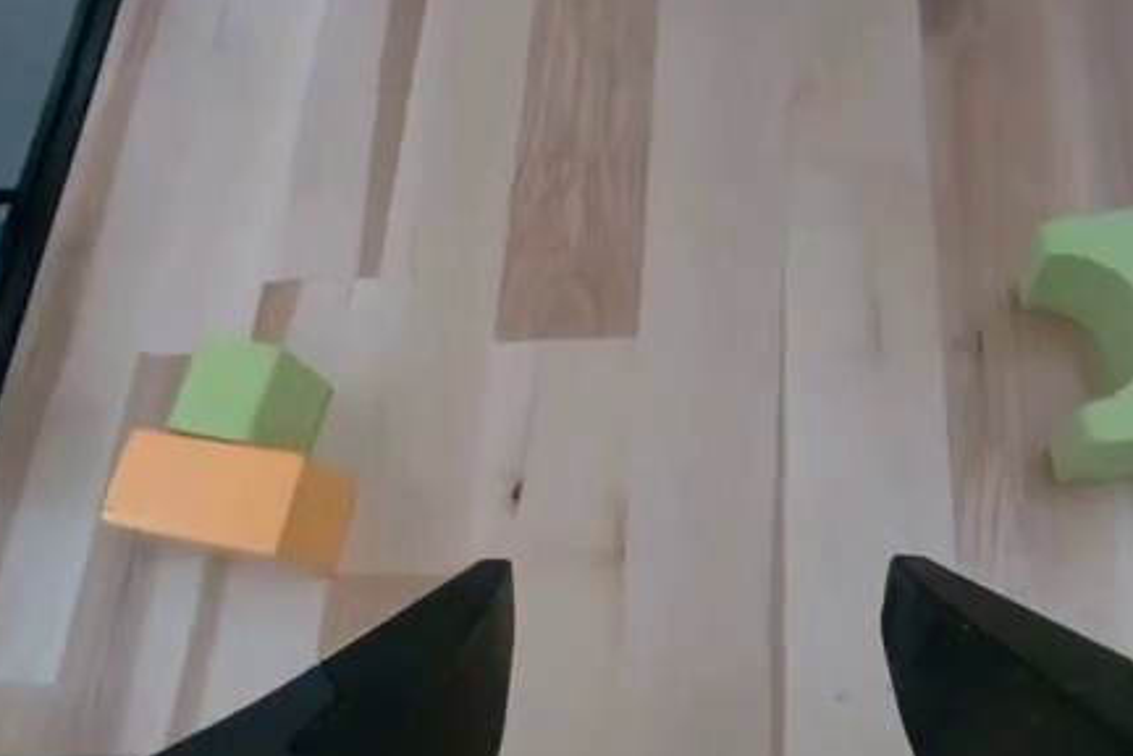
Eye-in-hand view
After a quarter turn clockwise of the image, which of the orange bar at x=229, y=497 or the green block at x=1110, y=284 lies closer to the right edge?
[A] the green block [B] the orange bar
[A] the green block

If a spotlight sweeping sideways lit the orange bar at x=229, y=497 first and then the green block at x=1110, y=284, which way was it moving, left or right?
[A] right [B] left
[A] right

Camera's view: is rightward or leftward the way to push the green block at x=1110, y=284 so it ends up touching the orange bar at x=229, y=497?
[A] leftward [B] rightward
[A] leftward

